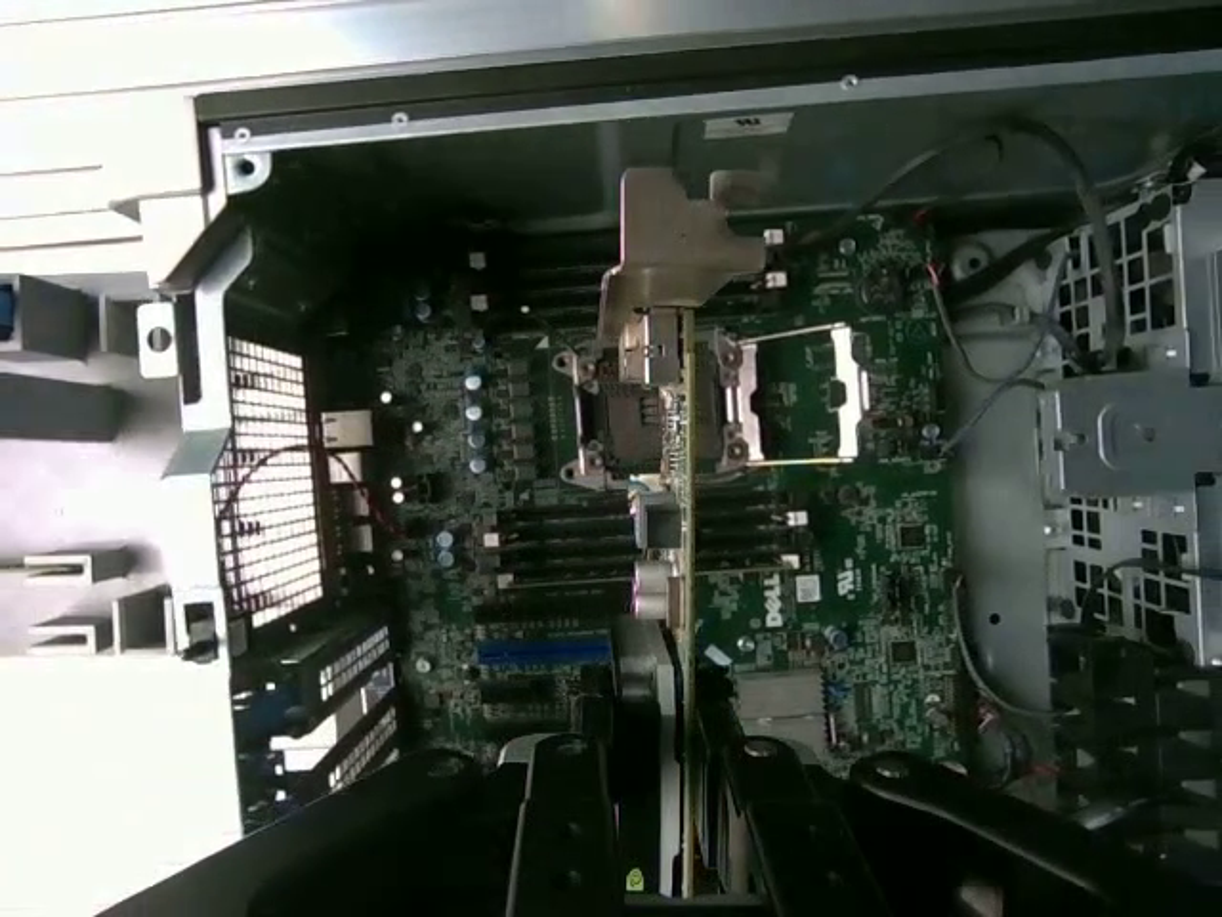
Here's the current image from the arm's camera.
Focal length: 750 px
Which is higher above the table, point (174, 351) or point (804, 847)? Point (804, 847).
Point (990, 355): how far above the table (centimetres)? 0.0 centimetres.
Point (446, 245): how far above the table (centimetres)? 2.0 centimetres.
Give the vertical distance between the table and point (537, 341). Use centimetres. 1.7 centimetres.
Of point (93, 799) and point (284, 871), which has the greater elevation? Point (284, 871).
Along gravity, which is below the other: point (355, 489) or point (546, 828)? Point (355, 489).
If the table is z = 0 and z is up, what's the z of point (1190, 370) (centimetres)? 9.1 centimetres.
